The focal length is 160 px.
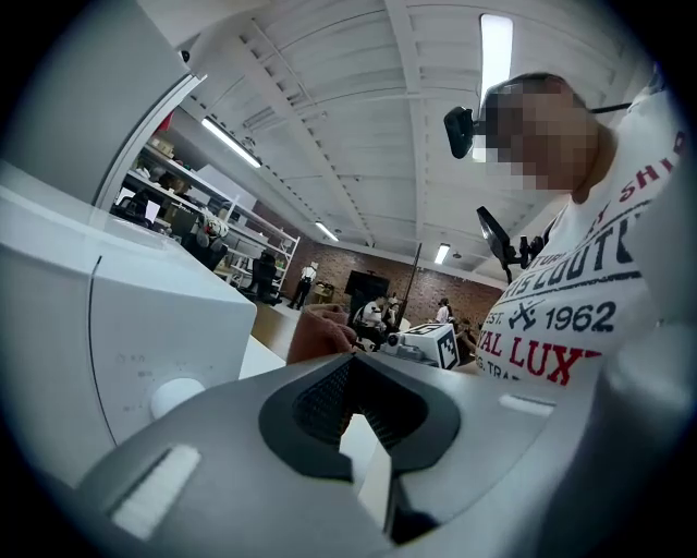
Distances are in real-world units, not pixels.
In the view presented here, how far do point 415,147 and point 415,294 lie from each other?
12.502 feet

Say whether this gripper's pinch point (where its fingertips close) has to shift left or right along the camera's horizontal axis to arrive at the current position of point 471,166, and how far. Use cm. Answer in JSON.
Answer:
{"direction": "right", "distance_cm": 149.9}

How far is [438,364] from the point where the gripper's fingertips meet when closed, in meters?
0.136

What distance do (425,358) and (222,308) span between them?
227mm

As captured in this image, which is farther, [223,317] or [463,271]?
[463,271]

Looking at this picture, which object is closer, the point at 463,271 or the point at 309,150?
the point at 309,150

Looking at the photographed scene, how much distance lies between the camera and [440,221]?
9.776ft

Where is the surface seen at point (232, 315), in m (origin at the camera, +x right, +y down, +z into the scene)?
(-0.077, 0.026, 0.093)

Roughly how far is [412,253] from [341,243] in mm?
2216

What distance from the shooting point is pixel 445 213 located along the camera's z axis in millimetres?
2671

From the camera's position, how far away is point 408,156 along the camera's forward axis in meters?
1.850

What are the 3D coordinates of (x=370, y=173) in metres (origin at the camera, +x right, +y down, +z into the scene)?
(0.344, -1.681, 2.457)

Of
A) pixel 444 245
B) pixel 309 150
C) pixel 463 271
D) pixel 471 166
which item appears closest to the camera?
pixel 471 166

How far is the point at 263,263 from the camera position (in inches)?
101.96

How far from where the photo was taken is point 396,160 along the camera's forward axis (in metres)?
1.998

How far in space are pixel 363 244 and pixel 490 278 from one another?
4105 millimetres

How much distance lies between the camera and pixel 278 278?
4.074 meters

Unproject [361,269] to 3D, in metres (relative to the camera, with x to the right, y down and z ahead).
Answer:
(0.330, -0.172, 4.878)

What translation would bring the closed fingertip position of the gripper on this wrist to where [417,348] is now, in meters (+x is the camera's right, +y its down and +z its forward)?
(0.085, 0.047, 0.096)

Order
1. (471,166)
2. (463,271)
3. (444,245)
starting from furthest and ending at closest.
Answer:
(463,271), (444,245), (471,166)

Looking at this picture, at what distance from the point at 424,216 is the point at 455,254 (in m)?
1.244

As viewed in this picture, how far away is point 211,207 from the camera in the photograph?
278.8cm

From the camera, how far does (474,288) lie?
4149mm

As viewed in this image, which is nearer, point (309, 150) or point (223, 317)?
point (223, 317)

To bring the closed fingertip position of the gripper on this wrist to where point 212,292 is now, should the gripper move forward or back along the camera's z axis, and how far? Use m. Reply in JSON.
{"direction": "back", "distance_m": 0.024}

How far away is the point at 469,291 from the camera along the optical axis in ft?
13.658

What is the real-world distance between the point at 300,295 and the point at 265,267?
2.455 m
